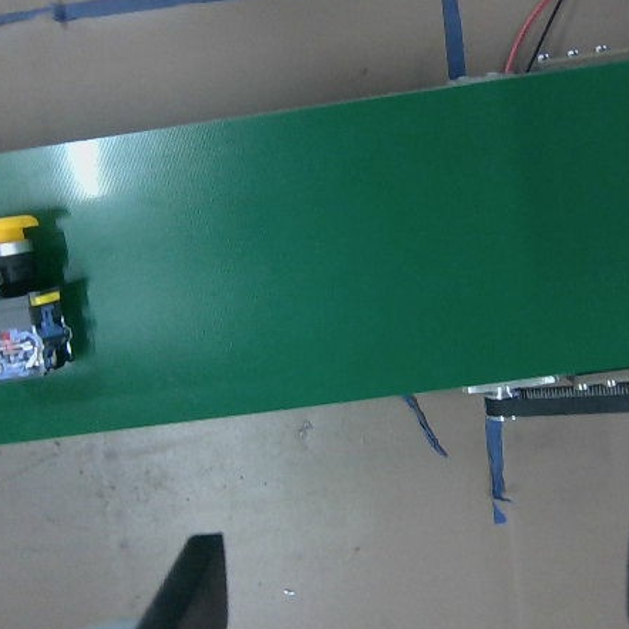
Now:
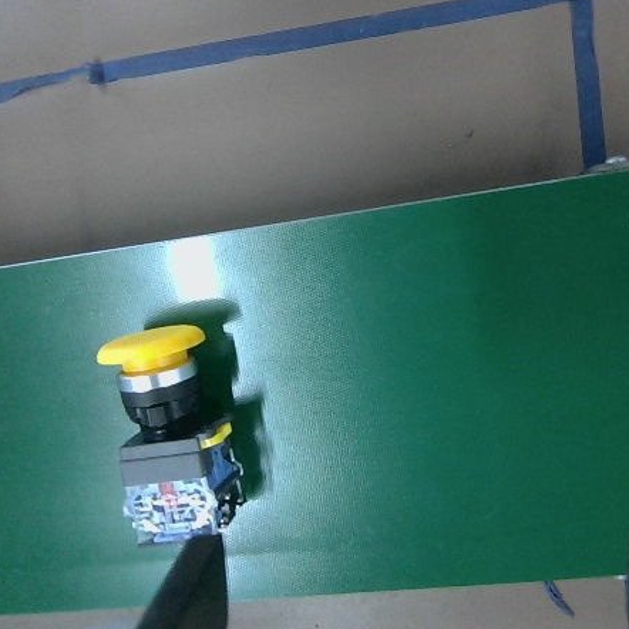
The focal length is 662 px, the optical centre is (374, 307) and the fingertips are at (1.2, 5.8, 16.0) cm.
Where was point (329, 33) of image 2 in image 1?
out of view
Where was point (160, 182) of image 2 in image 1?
[111, 106]
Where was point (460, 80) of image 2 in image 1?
[356, 28]
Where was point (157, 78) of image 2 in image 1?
[111, 19]
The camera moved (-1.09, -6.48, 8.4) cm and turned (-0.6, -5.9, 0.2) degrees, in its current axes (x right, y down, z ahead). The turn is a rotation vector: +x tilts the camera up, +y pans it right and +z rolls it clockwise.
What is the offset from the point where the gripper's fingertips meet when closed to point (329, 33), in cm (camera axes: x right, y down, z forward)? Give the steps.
In image 1: out of view, so can't triangulate
Estimated depth ≈ 31.5 cm
Right of the camera = (x − centre x) × depth / focal length = (329 − 374) × 31.5 / 662 = -2.1 cm
Down from the camera = (y − centre y) × depth / focal length = (33 − 307) × 31.5 / 662 = -13.0 cm
Offset = (right, down, depth) − fingertips = (-2.1, -13.0, 31.5) − (1.2, 5.8, 16.0) = (-3.3, -18.8, 15.5) cm
Would closing now pinch that exact spot? no
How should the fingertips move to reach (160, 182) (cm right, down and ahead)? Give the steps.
In image 1: (111, 106)
Lens distortion: small
Corrected for the turn = (111, 106) rotated by (0.6, 5.9, -0.2) degrees = (186, 106)
Parallax in y = 106 − 182 = -76 px
Pixels from centre = 106 − 307 = -201 px
Depth = (focal length × move down − pixels from centre × move ahead) / parallax = (662 × (-6.48) − (-201) × 8.4) / (-76) = (-4289.76 − (-1688.4)) / (-76) = -2601.36 / (-76) = 34.2 cm
Right of the camera = (x − centre x) × depth / focal length = (160 − 374) × 34.2 / 662 = -11.1 cm
Down from the camera = (y − centre y) × depth / focal length = (182 − 307) × 34.2 / 662 = -6.5 cm
Offset = (right, down, depth) − fingertips = (-11.1, -6.5, 34.2) − (1.2, 5.8, 16.0) = (-12.3, -12.3, 18.2) cm
Would closing now pinch that exact spot? no
